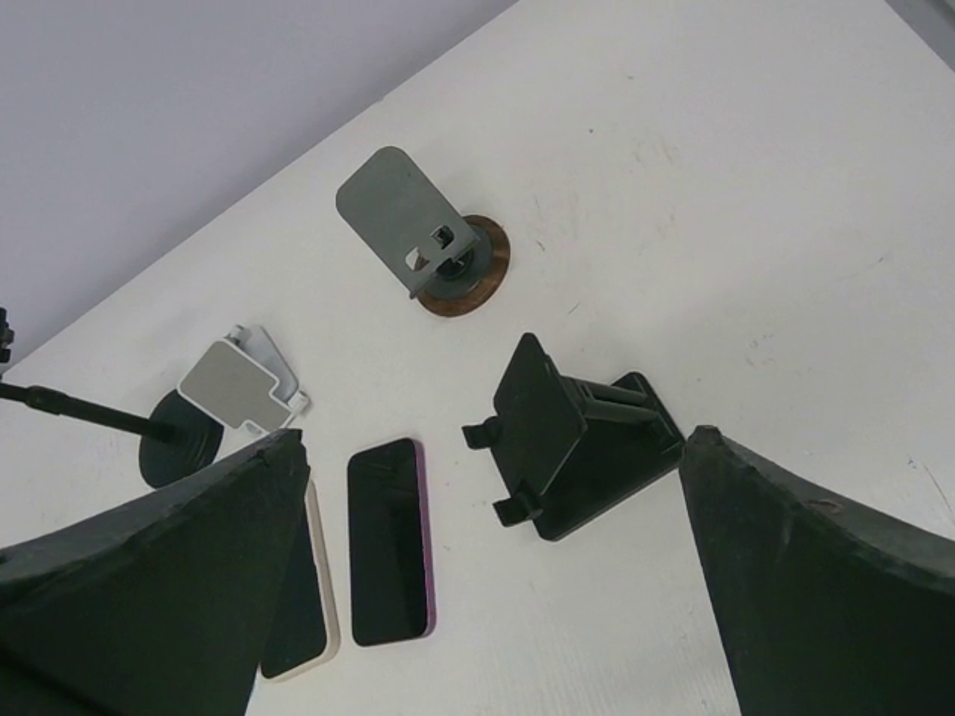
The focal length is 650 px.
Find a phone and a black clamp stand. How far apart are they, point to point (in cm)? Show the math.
Phone: pixel (393, 610), depth: about 46.2 cm
Black clamp stand: pixel (578, 478), depth: about 42.4 cm
Difference in the image plane: about 16.4 cm
Depth difference = 46.2 - 42.4 = 3.8 cm
Straight-line distance = sqrt(difference in the image plane^2 + depth difference^2) = sqrt(16.4^2 + 3.8^2) = 16.8 cm
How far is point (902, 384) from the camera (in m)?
0.354
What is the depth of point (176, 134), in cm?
71.8
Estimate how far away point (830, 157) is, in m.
0.419
